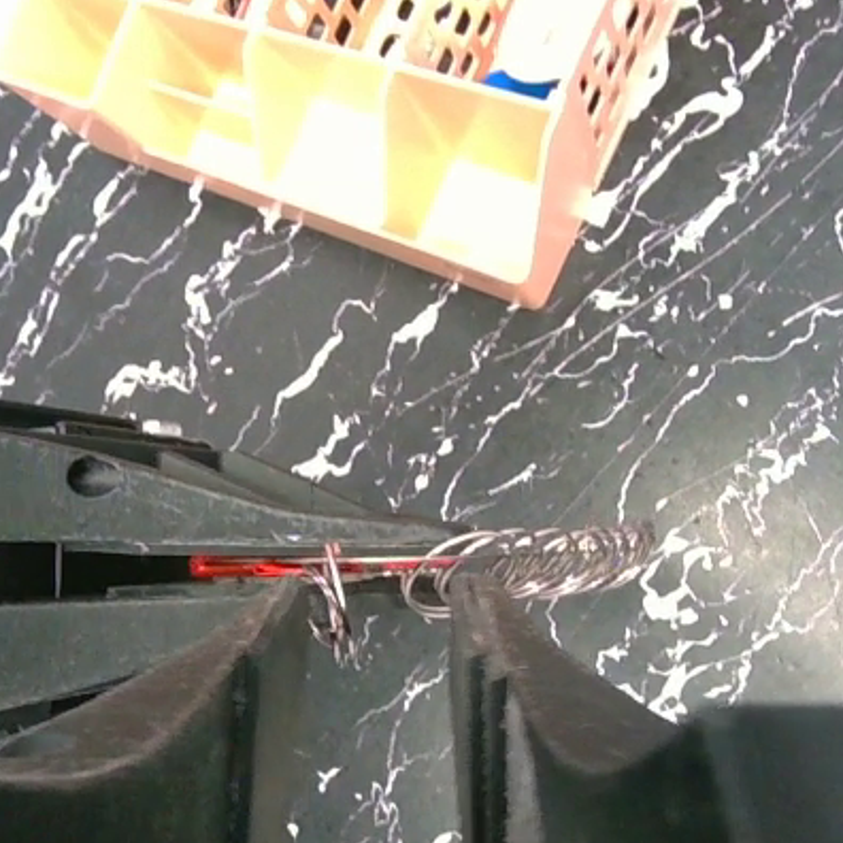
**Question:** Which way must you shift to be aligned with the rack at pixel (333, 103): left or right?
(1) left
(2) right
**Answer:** 1

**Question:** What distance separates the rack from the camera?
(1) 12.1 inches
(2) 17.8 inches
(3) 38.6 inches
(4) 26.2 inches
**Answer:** 2

